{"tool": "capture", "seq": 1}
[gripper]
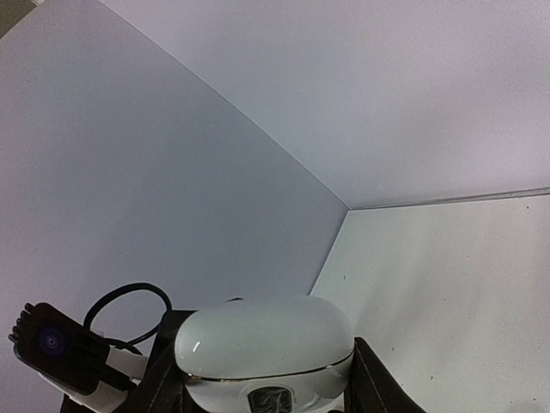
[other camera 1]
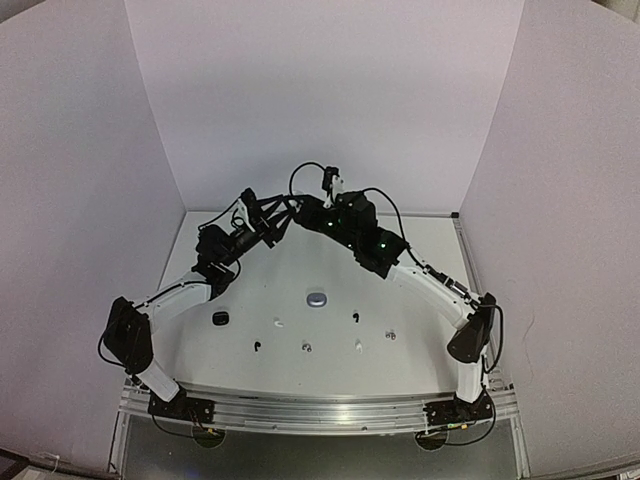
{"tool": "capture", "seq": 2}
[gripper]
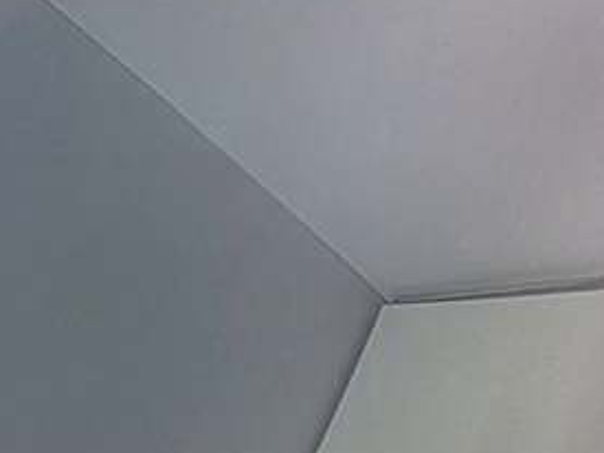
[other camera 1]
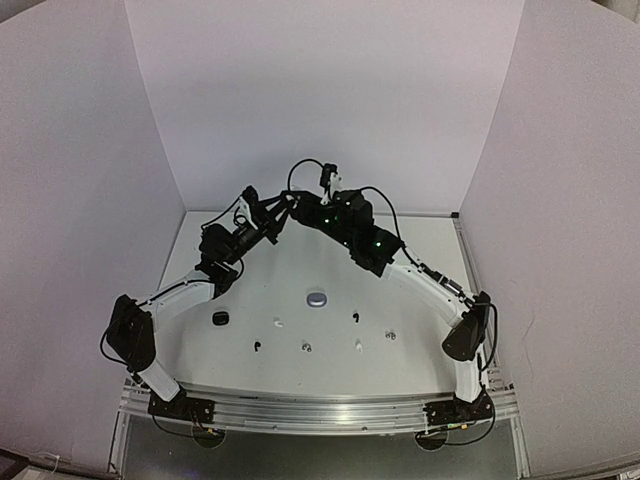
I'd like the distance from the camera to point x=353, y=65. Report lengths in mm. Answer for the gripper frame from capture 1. 419 millimetres.
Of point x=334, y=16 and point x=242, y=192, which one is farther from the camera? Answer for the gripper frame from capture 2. Point x=242, y=192.
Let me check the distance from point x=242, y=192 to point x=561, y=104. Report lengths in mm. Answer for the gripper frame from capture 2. 340 millimetres.
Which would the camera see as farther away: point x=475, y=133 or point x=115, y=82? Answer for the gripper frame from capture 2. Point x=115, y=82.
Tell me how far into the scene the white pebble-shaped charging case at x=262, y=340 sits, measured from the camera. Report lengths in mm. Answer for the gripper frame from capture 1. 73 millimetres.
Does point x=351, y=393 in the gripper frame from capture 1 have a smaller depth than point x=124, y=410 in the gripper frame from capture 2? Yes.
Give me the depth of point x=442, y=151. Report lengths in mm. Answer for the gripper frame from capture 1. 474 millimetres.
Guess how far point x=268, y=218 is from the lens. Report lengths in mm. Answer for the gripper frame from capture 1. 694 millimetres.
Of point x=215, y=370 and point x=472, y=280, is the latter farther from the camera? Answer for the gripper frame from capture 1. Yes.
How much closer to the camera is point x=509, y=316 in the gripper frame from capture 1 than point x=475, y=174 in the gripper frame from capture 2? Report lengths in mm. 291 millimetres.
